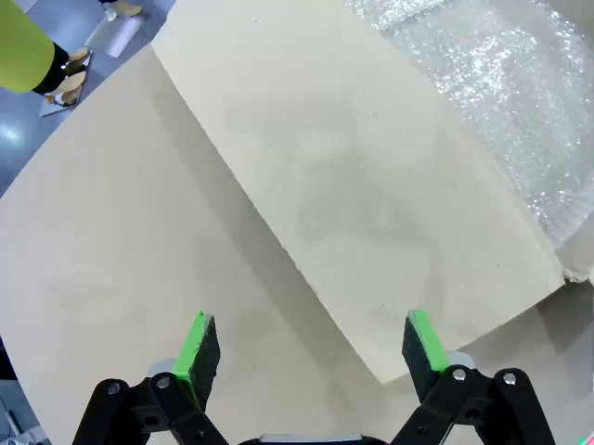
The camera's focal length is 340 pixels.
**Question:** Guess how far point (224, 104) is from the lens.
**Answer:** 21.9 centimeters.

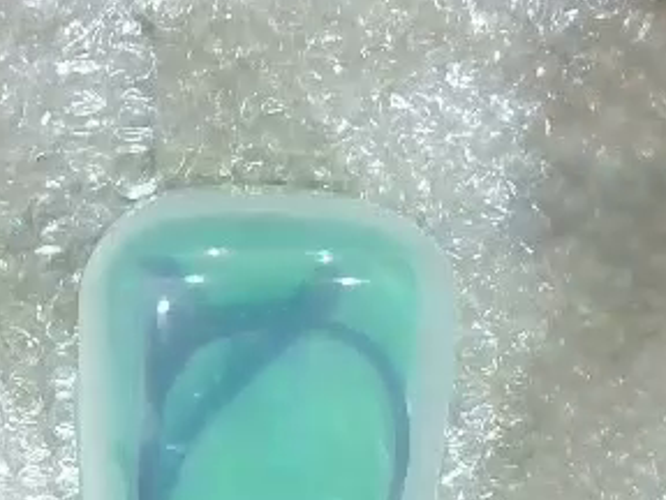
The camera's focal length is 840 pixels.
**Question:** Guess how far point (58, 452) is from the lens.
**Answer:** 15.1 centimeters.

